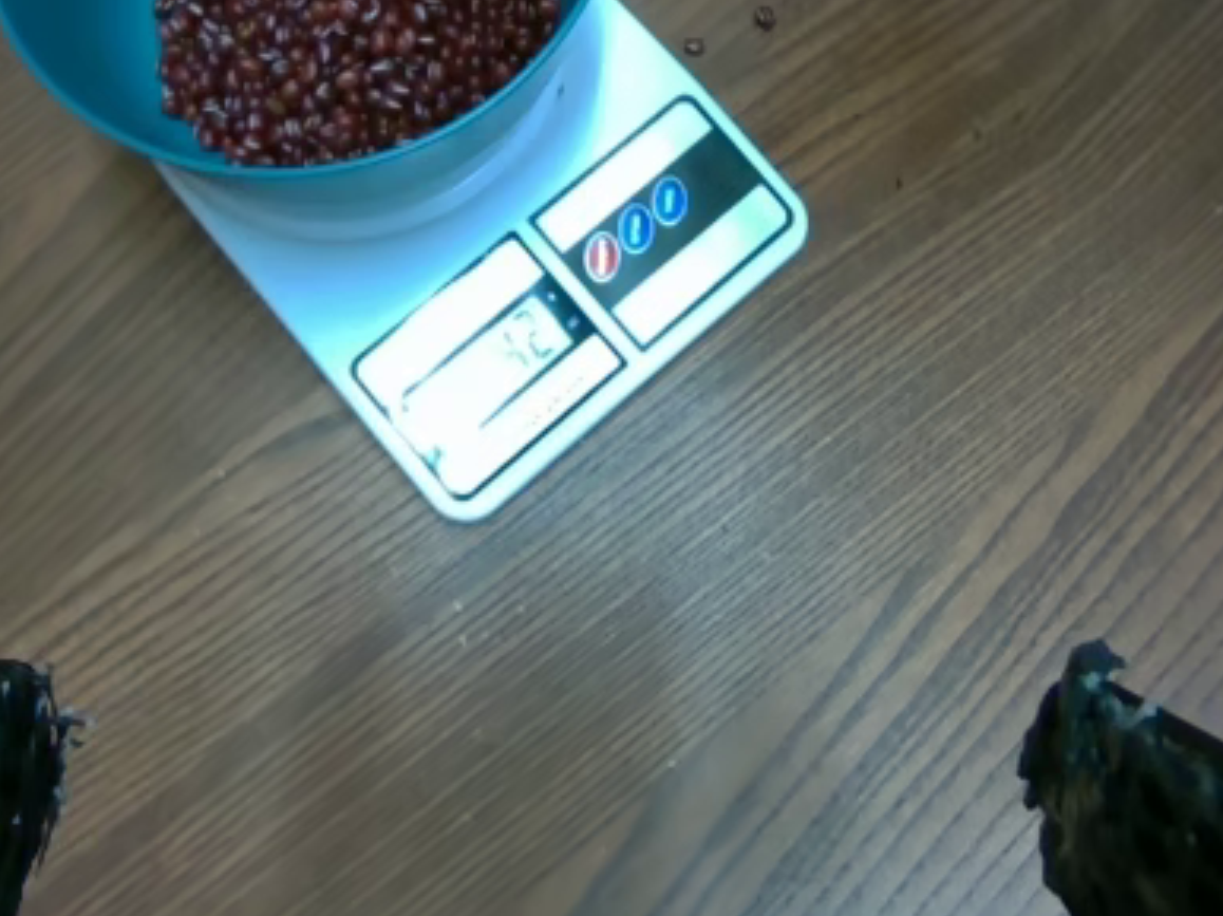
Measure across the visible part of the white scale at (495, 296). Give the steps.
Actual span: about 15.2 cm
Edges: (311, 354), (671, 57)
Apparent span = sqrt((671 - 311)^2 + (354 - 57)^2) = 467 px
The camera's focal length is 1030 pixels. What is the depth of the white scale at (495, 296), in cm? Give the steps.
Distance = focal length * actual span / apparent span = 1030 * 15.2 / 467 = 33.5 cm
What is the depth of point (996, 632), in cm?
32.0
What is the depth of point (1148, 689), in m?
0.315
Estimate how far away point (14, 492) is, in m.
0.337
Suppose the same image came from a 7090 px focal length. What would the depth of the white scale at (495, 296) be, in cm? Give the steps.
Distance = focal length * actual span / apparent span = 7090 * 15.2 / 467 = 230.8 cm
